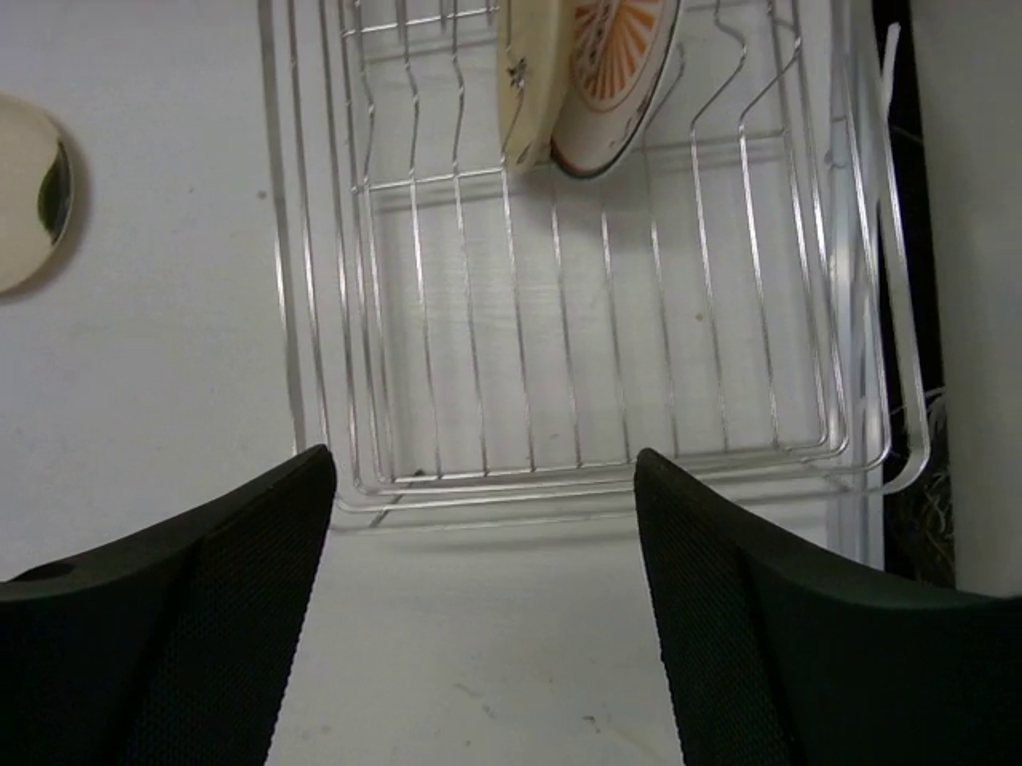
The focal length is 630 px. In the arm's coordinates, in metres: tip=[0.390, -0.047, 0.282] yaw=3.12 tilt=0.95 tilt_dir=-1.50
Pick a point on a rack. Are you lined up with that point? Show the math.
Rack: pixel (537, 326)
Spot straight below the gripper: (553, 442)
Offset right in the picture ≈ -0.011 m
Offset up in the picture ≈ 0.078 m
Picture right, in the arm's axes = (cos(yaw), sin(yaw)) = (cos(3.12), sin(3.12)) = (-1.000, 0.022)
Picture up, in the arm's axes = (-sin(yaw), cos(yaw)) = (-0.022, -1.000)
Move = offset right × picture right + offset up × picture up = -0.011 × (-1.000, 0.022) + 0.078 × (-0.022, -1.000) = (0.009, -0.078) m
Goal = tip + move = (0.390, -0.047) + (0.009, -0.078) = (0.399, -0.125) m
Distance to move = √(0.009² + (-0.078)²) = 0.079 m
Lined up (within 0.02 m)? 0.079 ≥ 0.02, so no
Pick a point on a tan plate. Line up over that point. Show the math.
Tan plate: pixel (534, 55)
Spot straight below the gripper: (553, 442)
Offset right in the picture ≈ -0.003 m
Offset up in the picture ≈ 0.200 m
Picture right, in the arm's axes = (cos(yaw), sin(yaw)) = (cos(3.12), sin(3.12)) = (-1.000, 0.022)
Picture up, in the arm's axes = (-sin(yaw), cos(yaw)) = (-0.022, -1.000)
Move = offset right × picture right + offset up × picture up = -0.003 × (-1.000, 0.022) + 0.200 × (-0.022, -1.000) = (-0.001, -0.200) m
Goal = tip + move = (0.390, -0.047) + (-0.001, -0.200) = (0.389, -0.247) m
Distance to move = √((-0.001)² + (-0.200)²) = 0.200 m
Lined up already (within 0.02 m)? 0.200 ≥ 0.02, so no
